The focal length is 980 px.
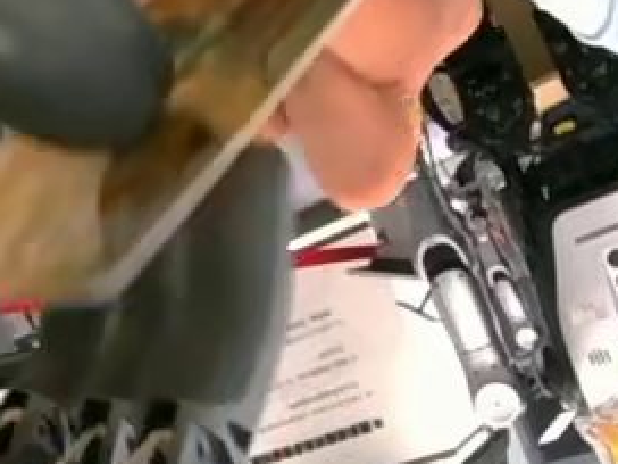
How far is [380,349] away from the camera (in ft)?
22.878

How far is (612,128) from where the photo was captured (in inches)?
71.82

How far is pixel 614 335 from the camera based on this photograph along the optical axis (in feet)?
5.539

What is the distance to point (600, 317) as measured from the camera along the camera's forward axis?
1698 millimetres

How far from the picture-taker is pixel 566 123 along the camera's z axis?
183.2 centimetres

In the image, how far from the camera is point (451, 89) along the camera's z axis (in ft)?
6.369

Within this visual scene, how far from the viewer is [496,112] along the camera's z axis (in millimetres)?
1793

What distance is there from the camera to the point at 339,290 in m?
7.108
